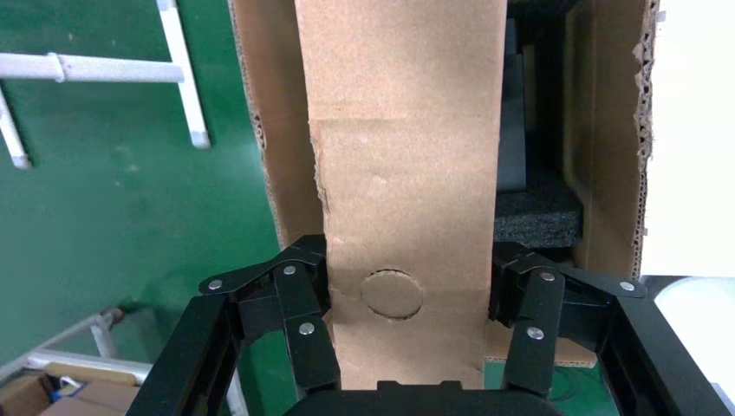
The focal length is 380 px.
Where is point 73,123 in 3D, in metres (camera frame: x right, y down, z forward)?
(-1.221, -0.369, 1.544)

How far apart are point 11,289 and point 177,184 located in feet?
5.13

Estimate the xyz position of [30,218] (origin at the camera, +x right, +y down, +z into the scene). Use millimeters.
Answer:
(-1683, 31, 1862)

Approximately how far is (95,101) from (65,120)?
0.21 meters

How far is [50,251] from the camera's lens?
192.6cm

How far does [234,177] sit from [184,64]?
0.41m

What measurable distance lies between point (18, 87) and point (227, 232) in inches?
41.96

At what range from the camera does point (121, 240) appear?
5.697ft

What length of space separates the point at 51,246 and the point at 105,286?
33.9 cm

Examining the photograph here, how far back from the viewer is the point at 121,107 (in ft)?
4.72

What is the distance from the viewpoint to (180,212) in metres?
1.56

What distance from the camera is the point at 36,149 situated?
1.66 meters

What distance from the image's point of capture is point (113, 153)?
1.54 metres

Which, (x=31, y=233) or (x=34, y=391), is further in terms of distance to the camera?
(x=31, y=233)

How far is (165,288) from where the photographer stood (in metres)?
1.78

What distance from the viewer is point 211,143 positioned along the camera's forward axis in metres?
1.39

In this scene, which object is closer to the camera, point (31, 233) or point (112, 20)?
point (112, 20)

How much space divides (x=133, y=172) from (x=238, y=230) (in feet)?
1.70

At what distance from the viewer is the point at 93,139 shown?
1.55 metres

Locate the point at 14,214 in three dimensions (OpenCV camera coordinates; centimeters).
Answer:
(-178.9, 1.0, 188.9)
